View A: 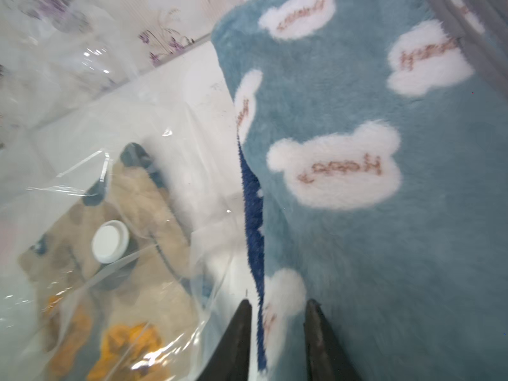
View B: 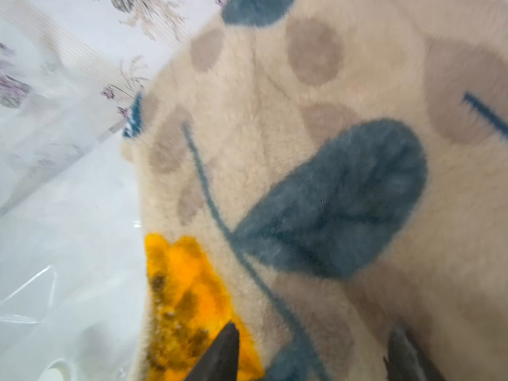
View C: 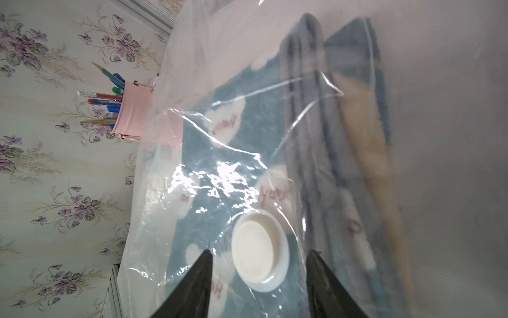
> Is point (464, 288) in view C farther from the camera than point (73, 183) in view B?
no
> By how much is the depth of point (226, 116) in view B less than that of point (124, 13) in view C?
32.9 cm
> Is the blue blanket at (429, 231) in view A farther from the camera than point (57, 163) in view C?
no
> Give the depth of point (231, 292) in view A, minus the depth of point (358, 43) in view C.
13.3 cm
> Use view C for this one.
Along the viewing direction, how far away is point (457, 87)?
10.7 cm
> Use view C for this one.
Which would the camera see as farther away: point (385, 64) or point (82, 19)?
point (82, 19)
